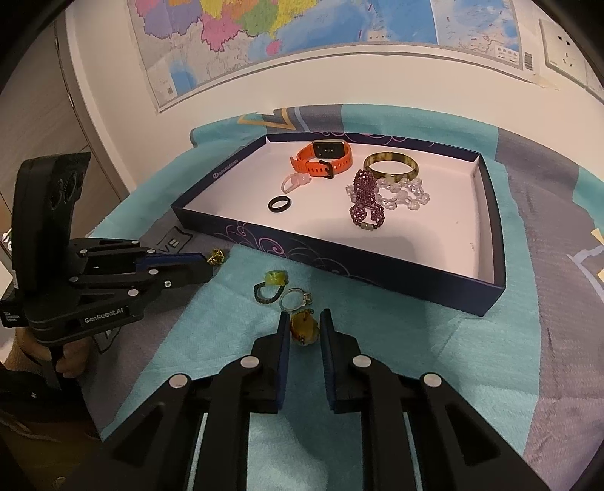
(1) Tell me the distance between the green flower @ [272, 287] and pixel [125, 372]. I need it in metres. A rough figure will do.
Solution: 0.15
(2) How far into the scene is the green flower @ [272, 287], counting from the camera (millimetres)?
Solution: 160
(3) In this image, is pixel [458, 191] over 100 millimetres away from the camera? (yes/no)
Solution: yes
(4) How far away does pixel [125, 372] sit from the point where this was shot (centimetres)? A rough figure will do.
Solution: 13
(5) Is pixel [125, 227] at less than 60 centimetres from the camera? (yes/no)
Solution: yes
